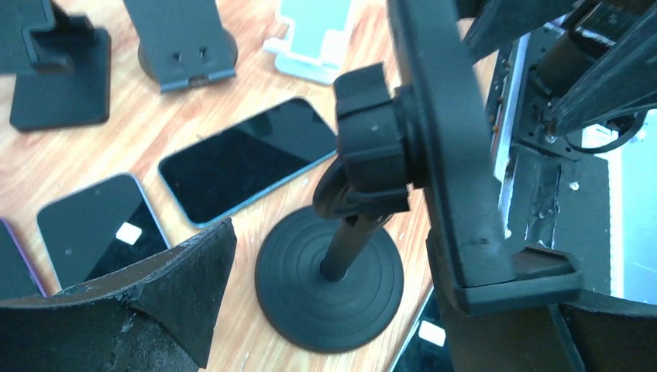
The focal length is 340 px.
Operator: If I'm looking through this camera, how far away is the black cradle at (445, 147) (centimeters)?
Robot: 6.2 cm
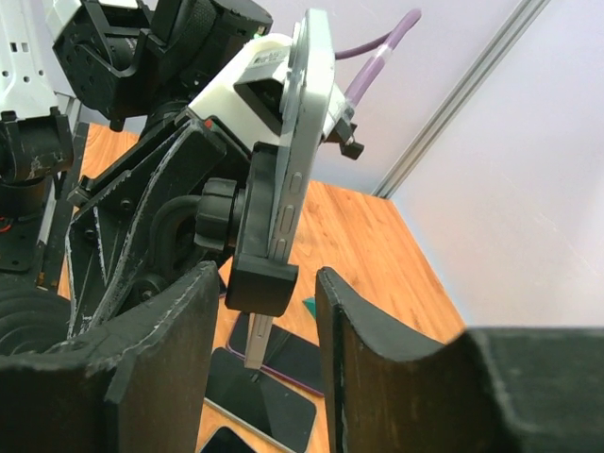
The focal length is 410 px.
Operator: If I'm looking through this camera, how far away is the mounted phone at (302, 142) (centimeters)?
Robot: 11.3 cm
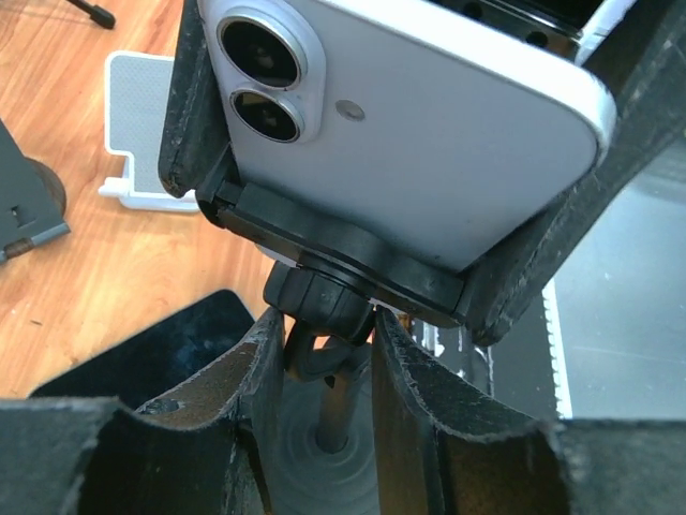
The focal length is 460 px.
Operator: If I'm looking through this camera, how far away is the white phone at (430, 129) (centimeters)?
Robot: 8.1 cm
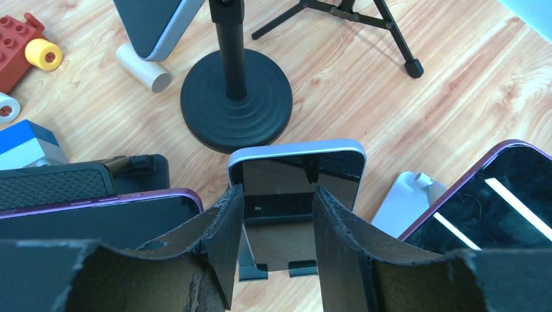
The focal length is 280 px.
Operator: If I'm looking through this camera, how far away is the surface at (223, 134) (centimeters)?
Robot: 26.8 cm
